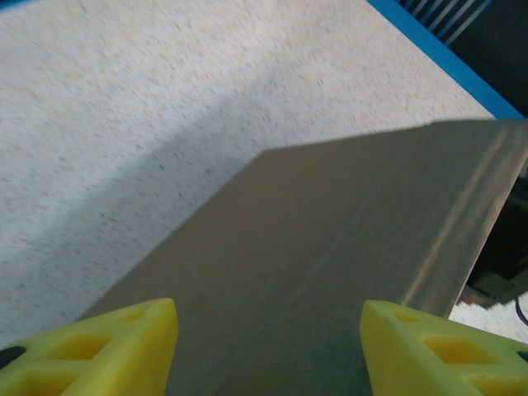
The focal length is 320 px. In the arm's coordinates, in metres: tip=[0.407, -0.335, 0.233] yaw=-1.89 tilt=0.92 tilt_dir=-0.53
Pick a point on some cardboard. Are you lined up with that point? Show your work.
Cardboard: pixel (331, 226)
Where the gripper would land if it went straight down: (240, 322)
Error right in the image ≈ 0.042 m
Error up in the image ≈ 0.044 m
Image right, in the arm's axes = (cos(yaw), sin(yaw)) = (cos(-1.89), sin(-1.89)) = (-0.314, -0.949)
Image up, in the arm's axes = (-sin(yaw), cos(yaw)) = (0.949, -0.314)
Move = error right * image right + error up * image up = 0.042 * (-0.314, -0.949) + 0.044 * (0.949, -0.314) = (0.029, -0.054) m
Goal = tip + move = (0.407, -0.335) + (0.029, -0.054) = (0.436, -0.389) m
Length of the move = sqrt(0.029^2 + (-0.054)^2) = 0.061 m
Lined up (within 0.02 m)? 0.061 >= 0.02, so no
